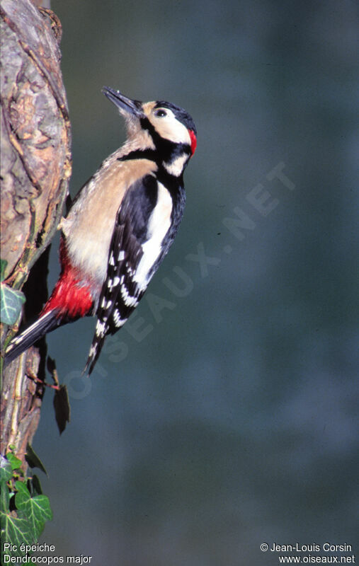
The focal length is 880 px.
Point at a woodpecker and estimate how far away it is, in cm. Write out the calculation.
Location: (120, 224)
Endpoints: (7, 362), (175, 105)
Size in pixels = √((175 − 7)² + (362 − 105)²) = 307 px
True size ≈ 19.0 cm
Depth = focal length × true size ÷ size in pixels = 880 × 19.0 ÷ 307 = 54.5 cm
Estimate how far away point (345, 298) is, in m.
0.679
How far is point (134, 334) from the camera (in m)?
0.693
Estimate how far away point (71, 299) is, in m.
0.534
